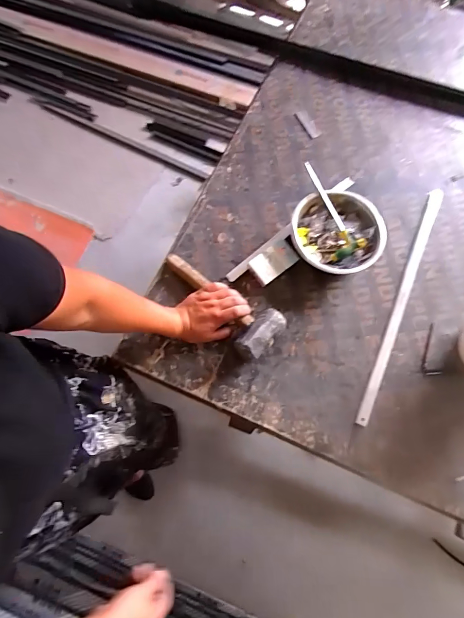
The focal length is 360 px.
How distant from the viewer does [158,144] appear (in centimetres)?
181.5

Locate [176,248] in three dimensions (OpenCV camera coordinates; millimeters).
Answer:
(-114, -125, 742)

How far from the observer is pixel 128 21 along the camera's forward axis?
6.646 feet

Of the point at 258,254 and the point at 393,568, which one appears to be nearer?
the point at 258,254

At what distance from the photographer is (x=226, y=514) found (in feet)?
4.288

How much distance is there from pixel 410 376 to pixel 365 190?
0.412 m

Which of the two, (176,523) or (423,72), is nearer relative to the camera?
(423,72)

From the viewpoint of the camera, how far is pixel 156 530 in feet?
4.092

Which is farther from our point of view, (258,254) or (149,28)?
(149,28)

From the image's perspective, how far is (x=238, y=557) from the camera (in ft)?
4.170

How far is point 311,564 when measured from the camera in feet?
4.184

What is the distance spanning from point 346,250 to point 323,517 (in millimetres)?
1069

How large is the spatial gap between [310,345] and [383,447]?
0.717ft

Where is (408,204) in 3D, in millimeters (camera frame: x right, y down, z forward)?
(385, -229, 790)

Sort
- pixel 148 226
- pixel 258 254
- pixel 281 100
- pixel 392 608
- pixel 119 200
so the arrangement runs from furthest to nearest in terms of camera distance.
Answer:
pixel 119 200
pixel 148 226
pixel 392 608
pixel 281 100
pixel 258 254

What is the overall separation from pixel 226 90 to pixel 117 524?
6.461 ft

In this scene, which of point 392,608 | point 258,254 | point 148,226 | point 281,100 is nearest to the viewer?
point 258,254

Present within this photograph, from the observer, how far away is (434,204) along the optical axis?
30.83 inches

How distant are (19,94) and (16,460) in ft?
7.351

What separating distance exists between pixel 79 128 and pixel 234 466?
177.0 centimetres

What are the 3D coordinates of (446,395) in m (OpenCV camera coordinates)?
(0.399, 0.160, 0.672)

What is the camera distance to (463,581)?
1247 mm

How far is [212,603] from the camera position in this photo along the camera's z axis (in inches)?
45.89
